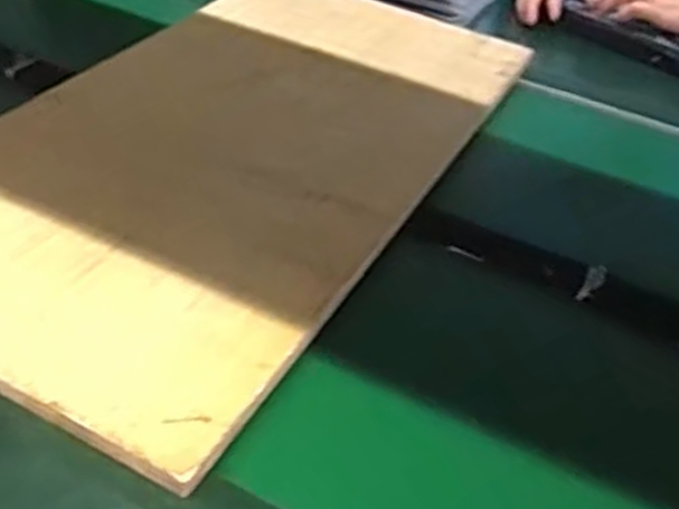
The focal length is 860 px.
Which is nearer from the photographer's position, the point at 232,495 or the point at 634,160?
the point at 232,495

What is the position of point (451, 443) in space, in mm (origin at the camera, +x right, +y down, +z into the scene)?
(77, 132, 617)

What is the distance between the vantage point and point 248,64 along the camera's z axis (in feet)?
2.772

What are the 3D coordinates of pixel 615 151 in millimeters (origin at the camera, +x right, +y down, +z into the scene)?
(297, -112, 964)

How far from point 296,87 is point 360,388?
325 millimetres

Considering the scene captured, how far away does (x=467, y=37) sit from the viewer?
0.995 m

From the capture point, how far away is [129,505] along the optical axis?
18.29 inches

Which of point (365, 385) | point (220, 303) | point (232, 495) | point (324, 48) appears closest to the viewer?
point (232, 495)

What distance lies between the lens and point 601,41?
1098 millimetres

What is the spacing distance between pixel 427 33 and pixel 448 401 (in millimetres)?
504

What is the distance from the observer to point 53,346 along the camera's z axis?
52.7 cm

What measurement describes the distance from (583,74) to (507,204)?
0.867ft

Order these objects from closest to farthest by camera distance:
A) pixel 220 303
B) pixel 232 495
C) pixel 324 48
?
pixel 232 495, pixel 220 303, pixel 324 48

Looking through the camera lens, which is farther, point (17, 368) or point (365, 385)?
point (365, 385)

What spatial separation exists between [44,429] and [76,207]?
204 millimetres

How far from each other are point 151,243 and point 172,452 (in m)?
0.192

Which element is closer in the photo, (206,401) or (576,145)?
(206,401)

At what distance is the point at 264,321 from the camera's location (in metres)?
0.571

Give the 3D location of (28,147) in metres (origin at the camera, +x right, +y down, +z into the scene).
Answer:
(-0.255, -0.088, 0.682)

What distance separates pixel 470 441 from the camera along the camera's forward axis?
2.015 feet

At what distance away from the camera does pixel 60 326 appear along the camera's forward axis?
539 mm

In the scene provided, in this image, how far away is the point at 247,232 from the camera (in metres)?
0.647

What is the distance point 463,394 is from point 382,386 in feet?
0.194
